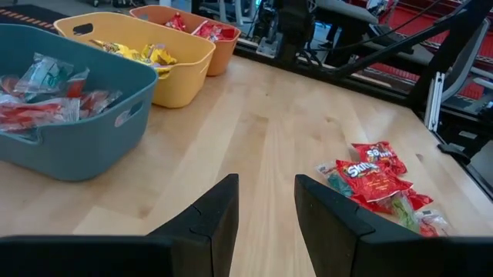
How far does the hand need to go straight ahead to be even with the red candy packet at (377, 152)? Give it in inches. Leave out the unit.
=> 10.3
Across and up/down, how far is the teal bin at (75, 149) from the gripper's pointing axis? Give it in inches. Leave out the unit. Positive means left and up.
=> (+6.0, -0.8)
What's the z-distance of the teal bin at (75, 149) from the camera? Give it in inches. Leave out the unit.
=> 8.0
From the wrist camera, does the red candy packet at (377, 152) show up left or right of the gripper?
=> right
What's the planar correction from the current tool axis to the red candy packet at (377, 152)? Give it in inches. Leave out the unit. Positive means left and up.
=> (-7.5, -3.7)
